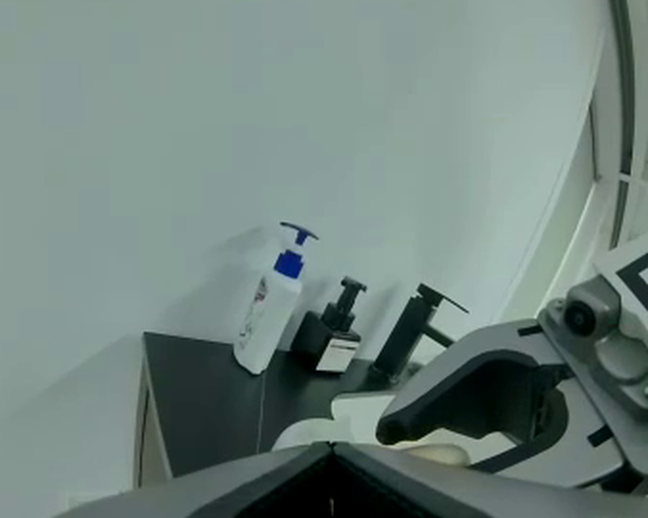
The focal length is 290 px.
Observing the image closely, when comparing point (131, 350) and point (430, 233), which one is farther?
point (430, 233)

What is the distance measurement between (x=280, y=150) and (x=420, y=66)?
0.261 meters

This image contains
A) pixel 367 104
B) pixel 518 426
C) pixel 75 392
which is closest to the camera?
pixel 518 426

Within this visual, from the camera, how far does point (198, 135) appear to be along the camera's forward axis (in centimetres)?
27.1

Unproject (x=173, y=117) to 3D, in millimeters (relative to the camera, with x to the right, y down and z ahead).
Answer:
(-142, -139, 253)

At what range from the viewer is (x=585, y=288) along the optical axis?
0.110 m

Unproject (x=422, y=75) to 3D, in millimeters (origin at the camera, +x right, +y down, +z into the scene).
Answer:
(145, -280, 399)

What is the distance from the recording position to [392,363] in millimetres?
481

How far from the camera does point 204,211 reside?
29.8 centimetres

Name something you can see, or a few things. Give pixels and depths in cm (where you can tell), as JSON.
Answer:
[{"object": "soap dish", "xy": [307, 436]}, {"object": "black countertop", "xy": [209, 394], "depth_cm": 23.7}, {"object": "blue-capped pump bottle", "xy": [271, 307], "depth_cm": 30.1}, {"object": "black faucet", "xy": [409, 325], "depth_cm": 48.0}]

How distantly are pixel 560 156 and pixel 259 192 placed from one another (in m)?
1.061

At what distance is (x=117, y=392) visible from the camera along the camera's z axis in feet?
0.935

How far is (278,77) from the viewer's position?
0.296 m

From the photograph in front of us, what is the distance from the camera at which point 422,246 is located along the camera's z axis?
527 mm

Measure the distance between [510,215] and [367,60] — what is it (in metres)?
0.598

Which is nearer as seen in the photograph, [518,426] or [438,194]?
[518,426]

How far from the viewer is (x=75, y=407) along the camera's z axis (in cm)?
25.6

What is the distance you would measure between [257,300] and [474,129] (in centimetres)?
50.3
